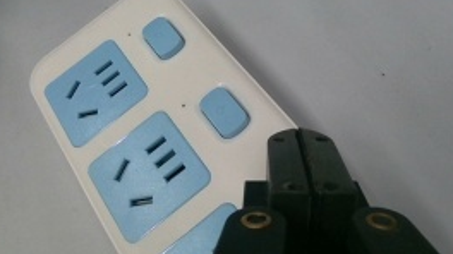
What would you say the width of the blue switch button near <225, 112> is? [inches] Somewhere near 0.4 inches.
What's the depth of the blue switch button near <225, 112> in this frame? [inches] It's about 5.0 inches away.
